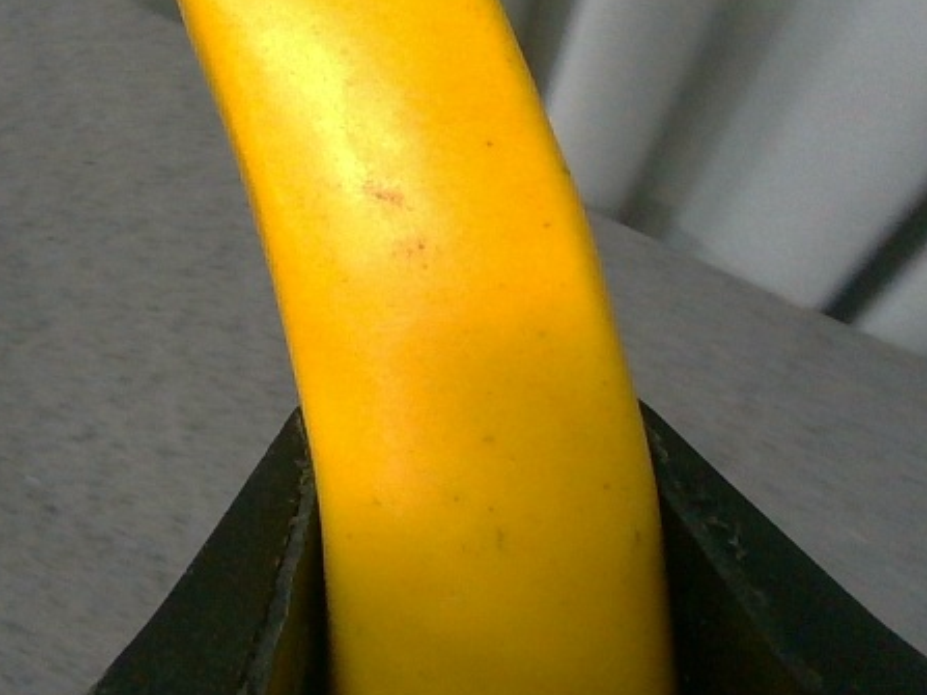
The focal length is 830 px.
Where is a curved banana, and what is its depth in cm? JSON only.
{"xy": [488, 496], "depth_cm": 7.0}
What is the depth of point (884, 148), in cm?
32.2
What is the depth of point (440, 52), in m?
0.079
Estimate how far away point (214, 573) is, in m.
0.069
